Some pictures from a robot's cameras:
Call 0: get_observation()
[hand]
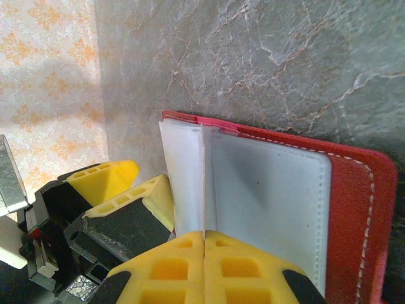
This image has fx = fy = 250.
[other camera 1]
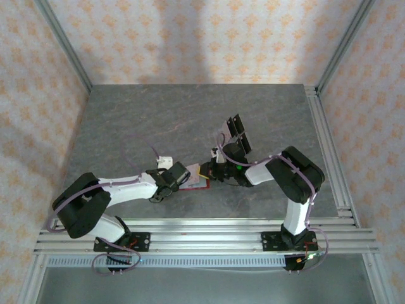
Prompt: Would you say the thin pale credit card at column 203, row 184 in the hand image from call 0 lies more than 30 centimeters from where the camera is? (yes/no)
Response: No

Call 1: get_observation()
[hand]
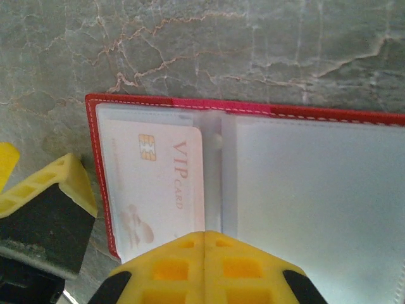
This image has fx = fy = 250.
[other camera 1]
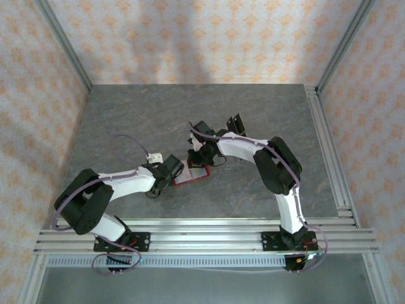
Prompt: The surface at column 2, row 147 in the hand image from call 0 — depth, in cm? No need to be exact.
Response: 16

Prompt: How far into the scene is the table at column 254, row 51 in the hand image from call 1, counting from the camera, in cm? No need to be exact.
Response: 8

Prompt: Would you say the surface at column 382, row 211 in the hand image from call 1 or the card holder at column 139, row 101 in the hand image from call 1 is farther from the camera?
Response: card holder at column 139, row 101 in the hand image from call 1

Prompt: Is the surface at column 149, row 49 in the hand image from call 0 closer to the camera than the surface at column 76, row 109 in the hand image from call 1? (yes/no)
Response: No

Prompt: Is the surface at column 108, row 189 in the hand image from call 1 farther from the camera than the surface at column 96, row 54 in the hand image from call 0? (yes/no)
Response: No

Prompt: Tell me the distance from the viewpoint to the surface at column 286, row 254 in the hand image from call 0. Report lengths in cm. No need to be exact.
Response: 9

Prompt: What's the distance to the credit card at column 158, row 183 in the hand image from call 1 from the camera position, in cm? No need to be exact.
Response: 12

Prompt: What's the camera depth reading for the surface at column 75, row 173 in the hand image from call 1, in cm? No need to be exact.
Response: 14

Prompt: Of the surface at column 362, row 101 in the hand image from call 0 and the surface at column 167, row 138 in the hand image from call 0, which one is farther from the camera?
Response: surface at column 167, row 138 in the hand image from call 0

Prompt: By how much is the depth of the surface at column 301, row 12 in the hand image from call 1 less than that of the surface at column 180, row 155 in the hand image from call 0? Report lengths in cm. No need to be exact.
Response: 8

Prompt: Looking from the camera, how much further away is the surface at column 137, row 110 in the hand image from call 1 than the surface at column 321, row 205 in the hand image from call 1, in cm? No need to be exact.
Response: 3

